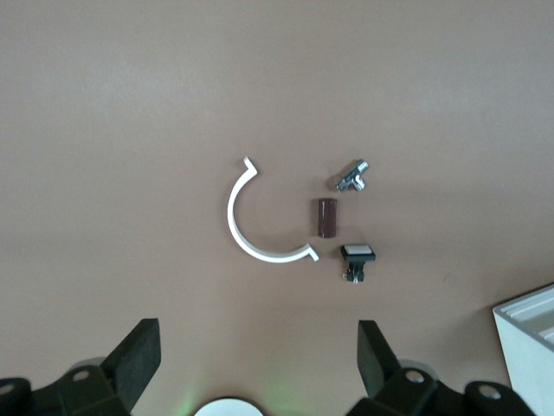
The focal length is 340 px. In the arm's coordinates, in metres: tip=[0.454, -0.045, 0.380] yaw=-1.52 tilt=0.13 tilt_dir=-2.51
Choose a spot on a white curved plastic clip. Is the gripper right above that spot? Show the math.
White curved plastic clip: at (272, 257)
Where the gripper would land: (256, 204)
Gap right in the image: about 0.022 m
Gap up in the image: about -0.085 m
Image right, in the arm's axes = (cos(yaw), sin(yaw)) = (cos(-1.52), sin(-1.52)) = (0.051, -0.999)
Image up, in the arm's axes = (-sin(yaw), cos(yaw)) = (0.999, 0.051)
Move = gap right * image right + gap up * image up = 0.022 * (0.051, -0.999) + (-0.085) * (0.999, 0.051) = (-0.084, -0.026) m
Goal = tip + move = (0.454, -0.045) + (-0.084, -0.026) = (0.370, -0.071) m
Distance to move = sqrt((-0.084)^2 + (-0.026)^2) = 0.088 m
Lined up (within 0.02 m)? 0.088 >= 0.02, so no
